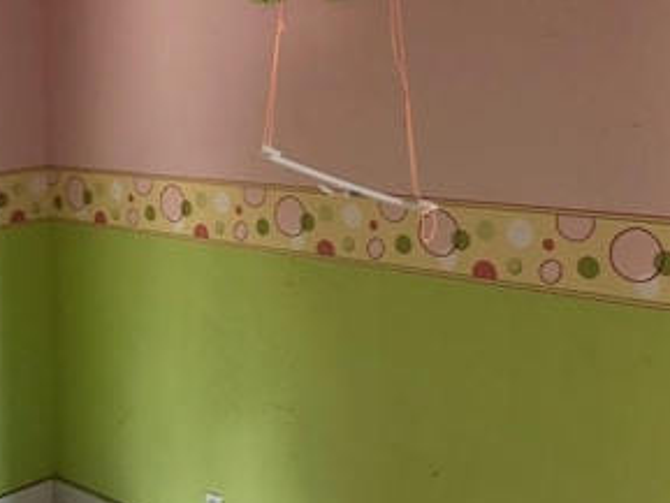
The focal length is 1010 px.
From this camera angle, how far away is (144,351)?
3011 millimetres

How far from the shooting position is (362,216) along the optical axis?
2475 millimetres

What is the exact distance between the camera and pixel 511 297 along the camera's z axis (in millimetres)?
2271

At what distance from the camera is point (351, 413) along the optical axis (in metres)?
2.57

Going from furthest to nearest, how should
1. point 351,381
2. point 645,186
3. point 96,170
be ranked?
point 96,170
point 351,381
point 645,186

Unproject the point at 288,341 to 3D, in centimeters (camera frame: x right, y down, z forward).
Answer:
(-12, 23, 267)

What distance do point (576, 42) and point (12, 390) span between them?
2043 millimetres

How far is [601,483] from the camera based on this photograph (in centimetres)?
221

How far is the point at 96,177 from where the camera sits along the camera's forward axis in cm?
306

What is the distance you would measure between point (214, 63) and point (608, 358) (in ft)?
4.13

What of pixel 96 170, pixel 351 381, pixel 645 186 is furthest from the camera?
pixel 96 170

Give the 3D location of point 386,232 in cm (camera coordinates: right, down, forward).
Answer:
(12, -5, 244)

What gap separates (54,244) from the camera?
10.6 ft

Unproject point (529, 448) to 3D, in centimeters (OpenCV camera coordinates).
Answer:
(42, 42, 230)

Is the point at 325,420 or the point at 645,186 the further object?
the point at 325,420

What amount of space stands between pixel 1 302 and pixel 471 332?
1545 millimetres

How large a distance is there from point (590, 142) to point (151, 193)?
132 centimetres

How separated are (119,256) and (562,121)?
1460 mm

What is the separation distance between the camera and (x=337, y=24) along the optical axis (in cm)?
245

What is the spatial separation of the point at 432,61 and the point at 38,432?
1835mm

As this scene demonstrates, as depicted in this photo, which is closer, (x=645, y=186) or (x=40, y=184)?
(x=645, y=186)

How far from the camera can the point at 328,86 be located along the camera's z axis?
2.49 m

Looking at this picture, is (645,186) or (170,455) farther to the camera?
(170,455)
